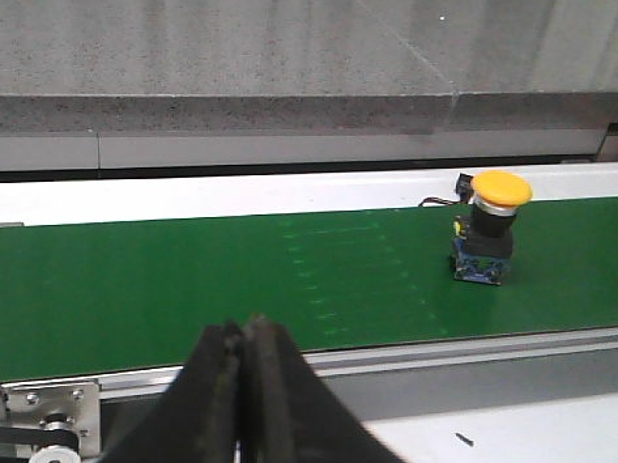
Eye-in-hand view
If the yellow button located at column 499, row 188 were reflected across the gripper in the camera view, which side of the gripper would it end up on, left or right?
Left

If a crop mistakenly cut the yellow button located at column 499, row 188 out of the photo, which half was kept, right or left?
Left

